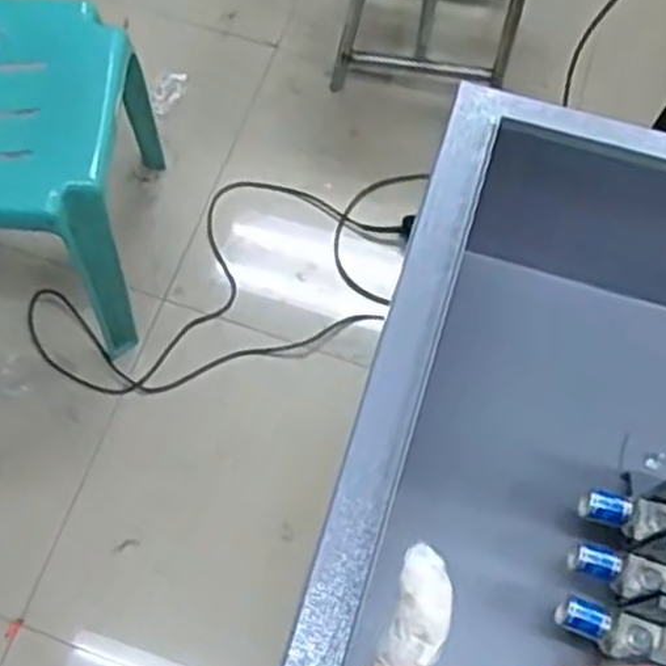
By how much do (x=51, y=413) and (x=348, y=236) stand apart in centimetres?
63.0

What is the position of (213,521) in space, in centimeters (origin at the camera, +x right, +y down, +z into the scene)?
(-20.3, 31.6, 143.5)

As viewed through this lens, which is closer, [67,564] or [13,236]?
[67,564]

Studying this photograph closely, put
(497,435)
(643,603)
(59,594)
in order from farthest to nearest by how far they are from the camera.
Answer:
(59,594), (497,435), (643,603)

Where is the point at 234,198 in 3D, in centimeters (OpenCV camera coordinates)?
(-19.3, -25.1, 167.4)

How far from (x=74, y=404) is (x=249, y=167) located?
0.59 meters

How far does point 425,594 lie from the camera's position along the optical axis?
34.1cm

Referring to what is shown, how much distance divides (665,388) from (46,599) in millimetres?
1005

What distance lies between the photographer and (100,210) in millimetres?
1236

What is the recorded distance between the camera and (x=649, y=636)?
664 millimetres

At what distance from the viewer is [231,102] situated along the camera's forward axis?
179.1cm

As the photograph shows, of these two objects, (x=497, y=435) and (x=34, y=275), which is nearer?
(x=497, y=435)

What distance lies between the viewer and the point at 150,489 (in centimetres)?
140.6

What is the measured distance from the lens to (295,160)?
5.852 ft

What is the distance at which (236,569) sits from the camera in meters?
1.44

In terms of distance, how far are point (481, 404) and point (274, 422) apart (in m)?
0.78

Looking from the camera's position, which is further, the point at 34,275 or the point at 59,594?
the point at 34,275

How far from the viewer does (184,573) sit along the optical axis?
54.95 inches

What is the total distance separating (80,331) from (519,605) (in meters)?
1.00

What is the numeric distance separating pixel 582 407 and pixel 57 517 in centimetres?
93.0

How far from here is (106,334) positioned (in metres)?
1.50

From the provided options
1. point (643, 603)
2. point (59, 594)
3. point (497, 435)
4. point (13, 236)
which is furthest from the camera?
point (13, 236)

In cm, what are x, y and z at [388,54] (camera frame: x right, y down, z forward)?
(10.3, -55.2, 181.5)
